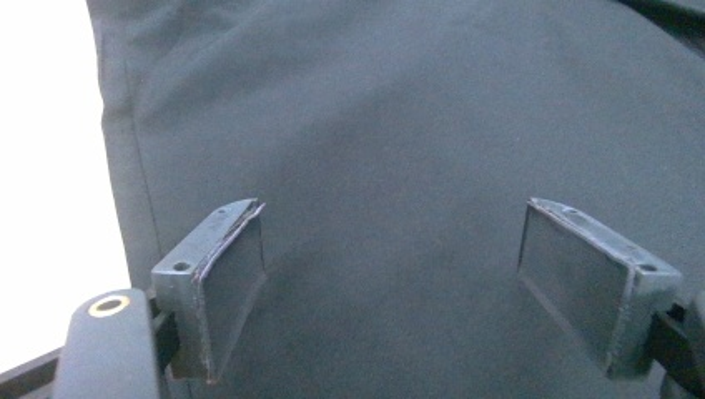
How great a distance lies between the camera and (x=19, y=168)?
0.139 metres

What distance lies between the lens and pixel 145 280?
4.61 inches

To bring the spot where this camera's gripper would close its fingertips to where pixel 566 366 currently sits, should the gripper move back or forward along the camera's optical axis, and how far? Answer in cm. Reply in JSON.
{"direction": "back", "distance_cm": 2.1}

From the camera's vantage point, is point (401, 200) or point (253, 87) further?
point (253, 87)

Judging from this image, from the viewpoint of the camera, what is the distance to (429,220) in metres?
0.131

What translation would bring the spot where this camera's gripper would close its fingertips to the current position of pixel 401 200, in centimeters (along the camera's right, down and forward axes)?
(0.9, -0.7, 2.1)

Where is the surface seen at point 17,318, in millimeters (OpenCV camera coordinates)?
(-105, 37, 112)

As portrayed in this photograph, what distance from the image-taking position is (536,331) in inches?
3.81

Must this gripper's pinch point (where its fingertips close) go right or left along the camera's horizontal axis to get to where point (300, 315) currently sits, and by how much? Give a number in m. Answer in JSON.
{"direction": "left", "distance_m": 0.027}

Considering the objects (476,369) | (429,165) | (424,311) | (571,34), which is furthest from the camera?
(571,34)

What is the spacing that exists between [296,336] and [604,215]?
0.392 feet

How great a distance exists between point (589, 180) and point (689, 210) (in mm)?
36

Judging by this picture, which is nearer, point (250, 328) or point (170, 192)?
point (250, 328)

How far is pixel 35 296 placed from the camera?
0.115 meters

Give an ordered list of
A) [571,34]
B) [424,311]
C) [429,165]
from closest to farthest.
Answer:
[424,311] < [429,165] < [571,34]

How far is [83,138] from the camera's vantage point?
0.146 meters

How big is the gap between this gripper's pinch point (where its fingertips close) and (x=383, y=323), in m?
0.032

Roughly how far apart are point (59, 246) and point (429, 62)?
6.45 inches

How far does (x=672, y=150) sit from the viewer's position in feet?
0.479

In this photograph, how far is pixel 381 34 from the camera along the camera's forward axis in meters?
0.173

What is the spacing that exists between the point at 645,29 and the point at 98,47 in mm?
265

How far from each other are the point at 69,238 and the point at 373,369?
0.113 m

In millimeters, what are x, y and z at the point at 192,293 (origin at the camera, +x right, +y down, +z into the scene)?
(-29, 17, 65)

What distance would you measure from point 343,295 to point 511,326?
5.1 cm

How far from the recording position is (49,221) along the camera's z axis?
0.421 ft

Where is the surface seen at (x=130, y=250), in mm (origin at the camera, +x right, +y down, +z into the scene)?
(-76, 17, 123)

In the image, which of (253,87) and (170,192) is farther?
(253,87)
